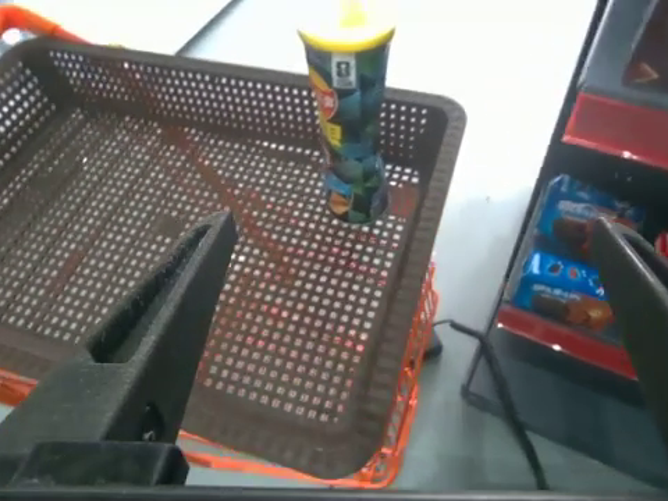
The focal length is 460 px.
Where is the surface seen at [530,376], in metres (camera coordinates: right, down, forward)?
(0.453, 0.290, 1.000)

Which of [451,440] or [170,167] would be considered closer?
[170,167]

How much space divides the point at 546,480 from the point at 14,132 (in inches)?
43.54

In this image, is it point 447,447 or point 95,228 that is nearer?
point 95,228

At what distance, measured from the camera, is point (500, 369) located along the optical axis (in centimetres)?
101.6

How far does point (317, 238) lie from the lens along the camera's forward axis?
1.532 ft

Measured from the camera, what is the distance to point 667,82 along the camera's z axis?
0.330 meters

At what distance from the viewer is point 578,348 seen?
66.8 centimetres

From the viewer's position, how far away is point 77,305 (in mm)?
459

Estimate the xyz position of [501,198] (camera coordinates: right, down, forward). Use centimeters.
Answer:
(50.9, -15.8, 133.5)

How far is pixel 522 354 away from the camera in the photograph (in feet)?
3.364

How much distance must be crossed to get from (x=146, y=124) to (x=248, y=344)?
0.325 m

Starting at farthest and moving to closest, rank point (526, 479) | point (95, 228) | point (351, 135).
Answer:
point (526, 479) > point (95, 228) > point (351, 135)

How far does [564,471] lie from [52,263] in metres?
1.015

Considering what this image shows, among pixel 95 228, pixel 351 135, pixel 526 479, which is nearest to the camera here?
pixel 351 135

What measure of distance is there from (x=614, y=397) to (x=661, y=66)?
86.6 cm

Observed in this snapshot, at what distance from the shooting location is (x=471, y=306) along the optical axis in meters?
1.173

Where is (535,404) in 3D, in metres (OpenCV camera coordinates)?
(0.450, 0.344, 0.970)

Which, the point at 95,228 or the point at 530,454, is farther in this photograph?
the point at 530,454

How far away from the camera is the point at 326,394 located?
0.384 metres

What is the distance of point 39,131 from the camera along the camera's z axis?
0.584 meters

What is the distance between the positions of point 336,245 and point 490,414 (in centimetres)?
76.3

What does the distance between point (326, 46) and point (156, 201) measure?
0.305 m
